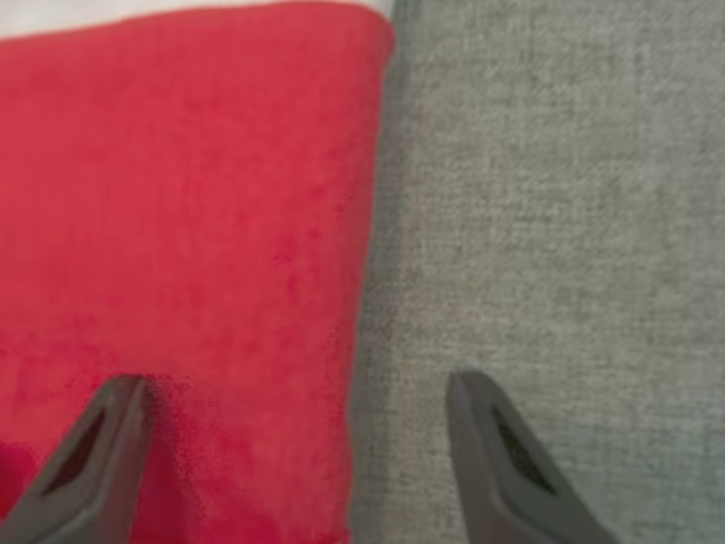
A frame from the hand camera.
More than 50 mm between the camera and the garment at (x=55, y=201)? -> Yes
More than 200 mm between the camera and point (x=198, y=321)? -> No
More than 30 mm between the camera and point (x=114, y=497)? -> Yes
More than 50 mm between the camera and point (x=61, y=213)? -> Yes
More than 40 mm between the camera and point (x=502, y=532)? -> Yes
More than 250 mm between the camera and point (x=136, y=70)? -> No
